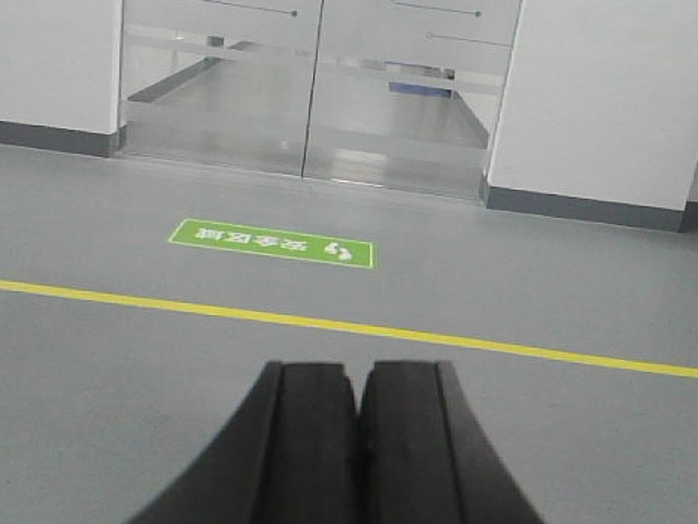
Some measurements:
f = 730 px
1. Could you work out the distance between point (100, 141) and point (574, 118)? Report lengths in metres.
2.19
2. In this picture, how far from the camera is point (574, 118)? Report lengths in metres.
3.31
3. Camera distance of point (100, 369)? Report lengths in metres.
1.78
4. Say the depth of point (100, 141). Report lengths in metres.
3.38
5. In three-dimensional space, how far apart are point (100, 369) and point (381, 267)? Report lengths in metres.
1.10
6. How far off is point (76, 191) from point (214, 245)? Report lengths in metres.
0.75
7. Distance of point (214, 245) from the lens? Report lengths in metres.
2.59
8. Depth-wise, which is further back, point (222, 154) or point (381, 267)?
point (222, 154)
